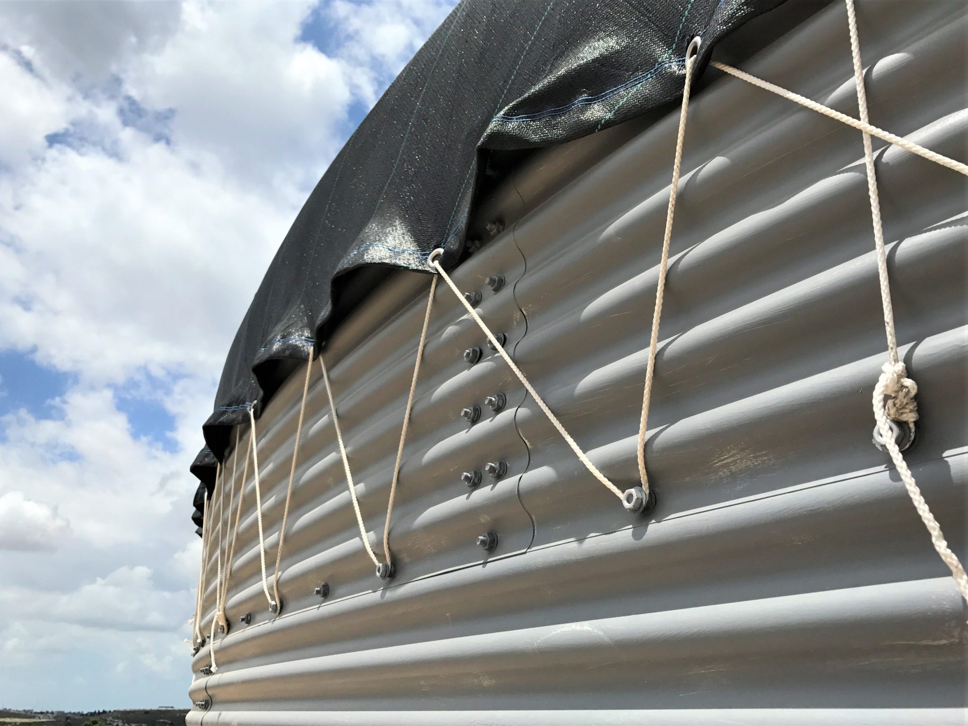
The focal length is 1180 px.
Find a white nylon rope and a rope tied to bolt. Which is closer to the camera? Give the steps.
White nylon rope: pixel (663, 266), depth ≈ 114.6 cm
Rope tied to bolt: pixel (406, 426), depth ≈ 153.7 cm
Depths: 114.6 < 153.7
Closer to the camera: white nylon rope
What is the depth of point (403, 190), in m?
1.555
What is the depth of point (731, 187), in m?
1.121
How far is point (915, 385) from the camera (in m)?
0.939
